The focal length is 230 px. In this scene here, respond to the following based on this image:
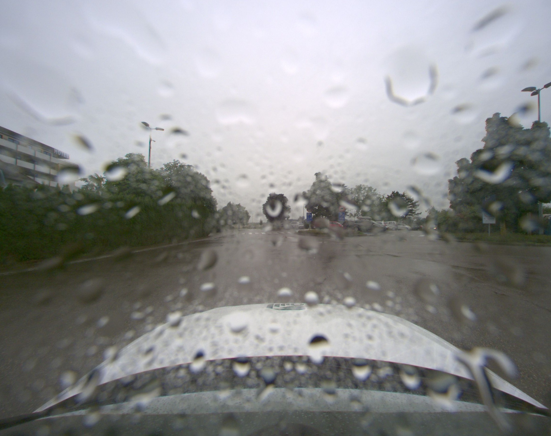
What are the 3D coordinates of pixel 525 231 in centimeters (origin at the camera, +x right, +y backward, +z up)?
(1759, -1553, -93)

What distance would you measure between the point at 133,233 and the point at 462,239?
20248 millimetres

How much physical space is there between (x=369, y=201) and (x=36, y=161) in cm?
8793

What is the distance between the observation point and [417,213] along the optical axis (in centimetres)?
6773

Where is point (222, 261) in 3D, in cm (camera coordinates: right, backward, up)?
(-190, -838, -158)

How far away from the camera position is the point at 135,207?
13573 mm

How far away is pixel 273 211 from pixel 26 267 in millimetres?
36870

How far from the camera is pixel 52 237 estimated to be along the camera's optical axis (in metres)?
9.31

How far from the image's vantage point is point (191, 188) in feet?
88.8

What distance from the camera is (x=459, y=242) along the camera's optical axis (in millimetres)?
13505

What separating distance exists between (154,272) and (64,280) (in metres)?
5.39

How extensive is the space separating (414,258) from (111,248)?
45.9 ft

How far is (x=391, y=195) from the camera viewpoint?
70950 millimetres

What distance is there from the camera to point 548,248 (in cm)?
1028

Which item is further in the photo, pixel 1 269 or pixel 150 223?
pixel 150 223

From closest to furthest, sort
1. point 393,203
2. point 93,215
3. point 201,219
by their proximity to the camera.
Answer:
point 93,215 < point 201,219 < point 393,203

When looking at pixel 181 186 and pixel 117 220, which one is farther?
pixel 181 186

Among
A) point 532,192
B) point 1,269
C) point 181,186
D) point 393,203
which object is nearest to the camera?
point 1,269

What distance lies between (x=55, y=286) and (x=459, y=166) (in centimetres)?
2342

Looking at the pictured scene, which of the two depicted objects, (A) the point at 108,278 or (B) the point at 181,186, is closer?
(A) the point at 108,278

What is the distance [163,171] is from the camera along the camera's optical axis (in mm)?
27860

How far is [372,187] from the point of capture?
71899 millimetres

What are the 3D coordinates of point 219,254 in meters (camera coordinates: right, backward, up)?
(-2.54, -10.45, -1.61)
